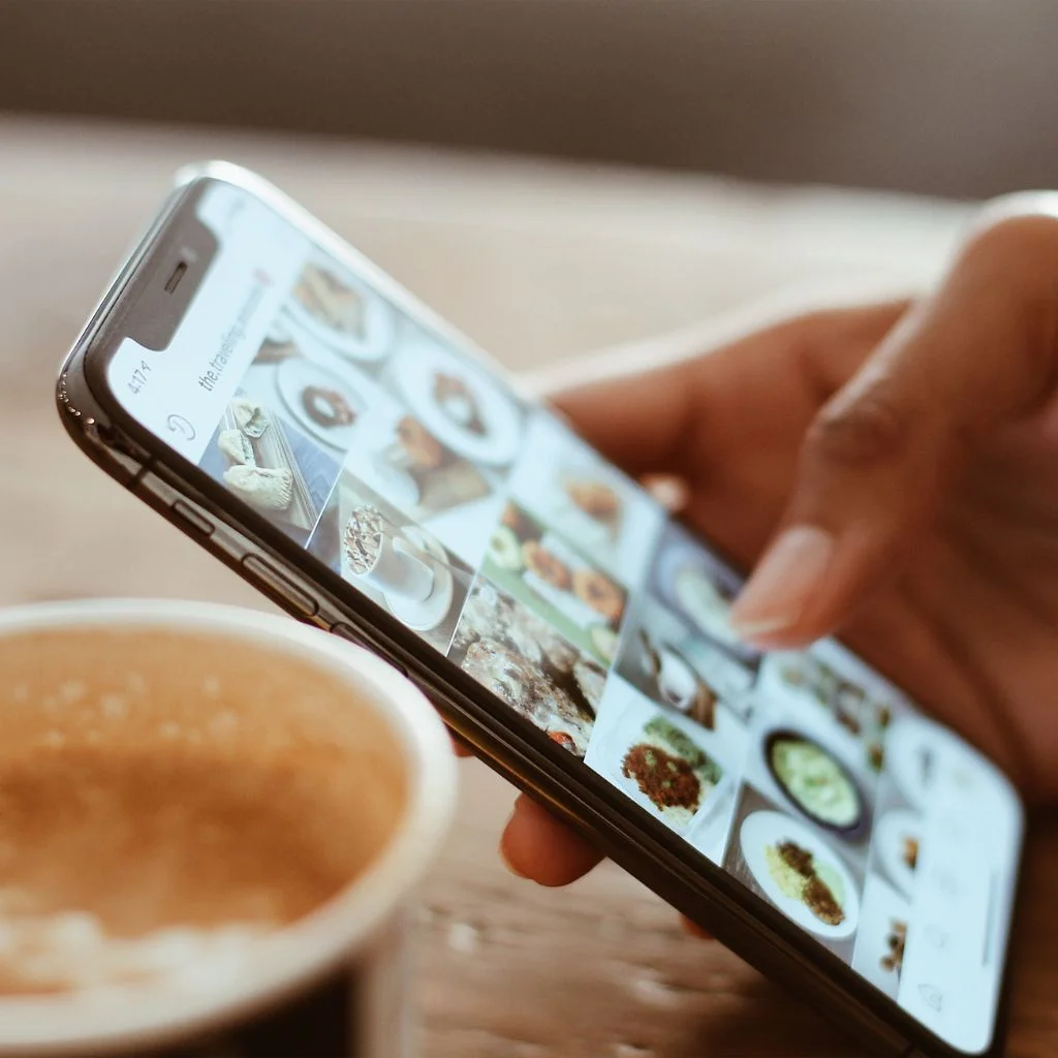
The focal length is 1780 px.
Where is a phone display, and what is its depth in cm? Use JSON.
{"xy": [583, 609], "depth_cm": 21.7}
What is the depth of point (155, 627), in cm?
16.0
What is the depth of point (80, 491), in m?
0.270
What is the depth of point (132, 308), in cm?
19.5
